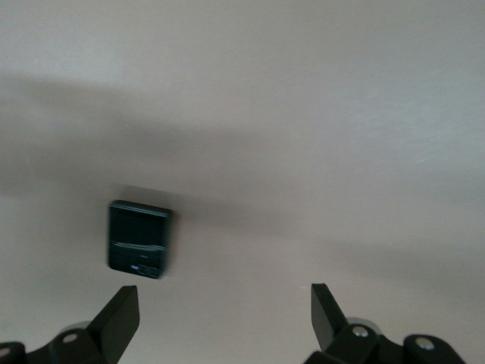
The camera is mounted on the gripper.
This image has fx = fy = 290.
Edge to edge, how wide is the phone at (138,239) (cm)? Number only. 7.2
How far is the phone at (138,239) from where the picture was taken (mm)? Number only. 334
